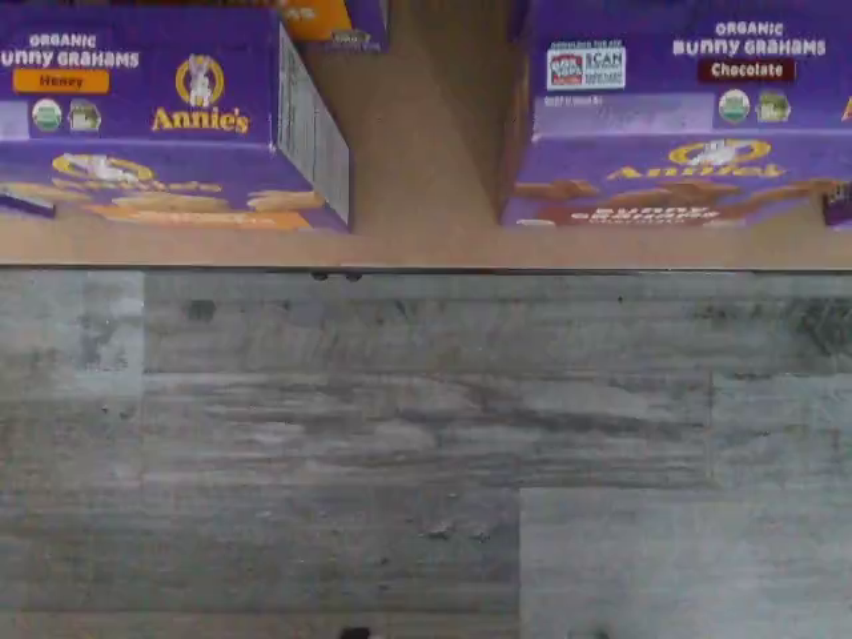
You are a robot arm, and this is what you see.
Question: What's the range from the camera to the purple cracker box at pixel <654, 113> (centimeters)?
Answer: Depth: 25.6 cm.

